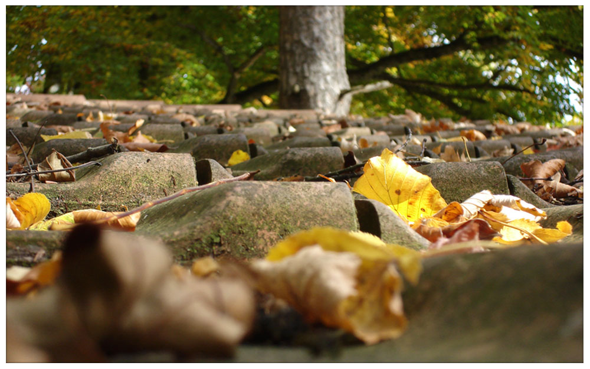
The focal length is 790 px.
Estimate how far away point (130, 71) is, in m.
4.364
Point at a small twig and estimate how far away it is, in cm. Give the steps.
Position in the image: (174, 196)
Edges: (89, 222), (258, 170)
Span in the image = √((258 − 89)² + (222 − 170)²) = 177 px
True span ≈ 12.5 cm
Depth = focal length × true span ÷ span in the image = 790 × 12.5 ÷ 177 = 55.8 cm
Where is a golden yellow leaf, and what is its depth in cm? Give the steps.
Position in the image: (342, 279)
Edges: (252, 263), (400, 294)
Span in the image = √((400 − 252)² + (294 − 263)²) = 151 px
True span ≈ 7.0 cm
Depth = focal length × true span ÷ span in the image = 790 × 7.0 ÷ 151 = 36.6 cm
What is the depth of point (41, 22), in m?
3.912
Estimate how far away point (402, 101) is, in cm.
563.3
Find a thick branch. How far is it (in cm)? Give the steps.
Position in the image: (378, 67)
Edges: (234, 97), (505, 41)
Span in the image = √((505 − 234)² + (97 − 41)²) = 277 px
True span ≈ 166.6 cm
Depth = focal length × true span ÷ span in the image = 790 × 166.6 ÷ 277 = 475.1 cm
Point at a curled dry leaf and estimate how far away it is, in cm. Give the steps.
Position in the image: (130, 302)
Edges: (8, 299), (252, 309)
Span in the image = √((252 − 8)² + (309 − 299)²) = 244 px
True span ≈ 10.1 cm
Depth = focal length × true span ÷ span in the image = 790 × 10.1 ÷ 244 = 32.7 cm
